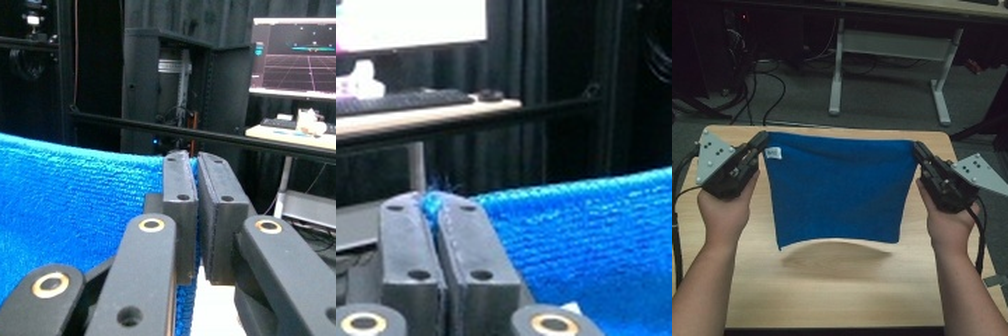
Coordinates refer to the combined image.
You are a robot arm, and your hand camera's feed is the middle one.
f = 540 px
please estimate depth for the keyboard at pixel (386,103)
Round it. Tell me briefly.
The keyboard at pixel (386,103) sits 148 centimetres from the camera.
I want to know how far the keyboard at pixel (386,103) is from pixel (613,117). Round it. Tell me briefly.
Pixel (613,117) lies at a distance from the keyboard at pixel (386,103) of about 61 centimetres.
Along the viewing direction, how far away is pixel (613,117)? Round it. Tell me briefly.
The distance between the lens and pixel (613,117) is 156 centimetres.
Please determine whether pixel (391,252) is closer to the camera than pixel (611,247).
Yes
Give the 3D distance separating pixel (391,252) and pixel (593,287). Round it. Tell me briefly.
From pixel (391,252) to pixel (593,287) it is 11 centimetres.
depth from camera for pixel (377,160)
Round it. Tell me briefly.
The estimated depth of pixel (377,160) from the camera is 221 centimetres.
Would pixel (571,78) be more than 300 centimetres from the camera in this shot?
No
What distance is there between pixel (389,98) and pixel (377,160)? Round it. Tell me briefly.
Measured in 3D, the distance from pixel (389,98) to pixel (377,160) is 73 centimetres.
